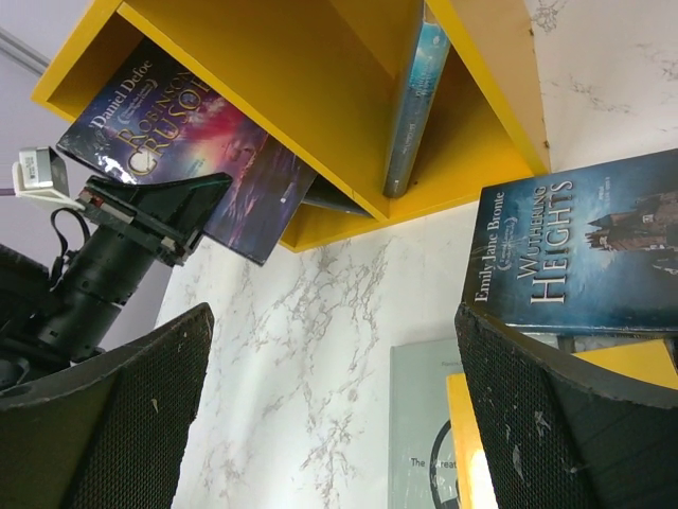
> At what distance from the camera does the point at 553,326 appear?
It's about 11.5 inches away.
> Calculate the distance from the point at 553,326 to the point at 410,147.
Close to 8.2 inches.
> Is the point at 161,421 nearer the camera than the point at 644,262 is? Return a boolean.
true
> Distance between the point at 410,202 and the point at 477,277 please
Best guess: 5.8 inches.
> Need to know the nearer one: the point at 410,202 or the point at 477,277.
The point at 477,277 is nearer.
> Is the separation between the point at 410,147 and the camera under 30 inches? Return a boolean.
true
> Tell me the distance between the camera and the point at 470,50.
Roughly 10.8 inches.
